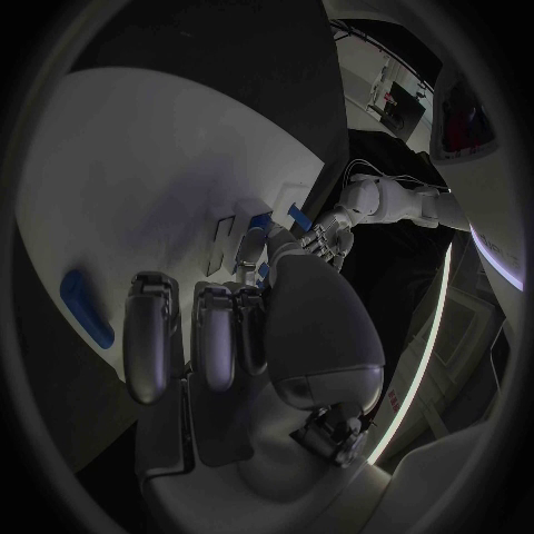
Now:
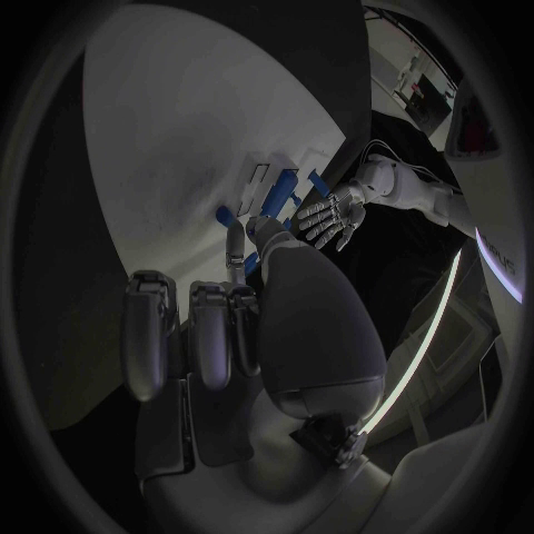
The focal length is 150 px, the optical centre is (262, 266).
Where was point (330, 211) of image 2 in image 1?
[318, 243]
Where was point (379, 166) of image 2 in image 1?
[362, 186]
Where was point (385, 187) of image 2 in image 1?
[371, 206]
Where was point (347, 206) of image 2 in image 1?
[334, 234]
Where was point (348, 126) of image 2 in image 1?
[326, 151]
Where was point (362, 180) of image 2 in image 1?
[346, 205]
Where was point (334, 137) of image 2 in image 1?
[311, 166]
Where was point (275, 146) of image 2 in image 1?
[242, 191]
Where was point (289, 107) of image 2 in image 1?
[253, 144]
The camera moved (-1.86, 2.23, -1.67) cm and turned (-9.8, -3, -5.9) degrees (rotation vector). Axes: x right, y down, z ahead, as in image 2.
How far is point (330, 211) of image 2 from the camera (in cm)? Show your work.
Match in image 1: (318, 243)
Lens distortion: too large to triangulate
Estimated depth ≈ 33.9 cm
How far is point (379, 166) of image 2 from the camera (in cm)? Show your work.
Match in image 1: (362, 186)
Lens distortion: too large to triangulate
Estimated depth ≈ 28.1 cm
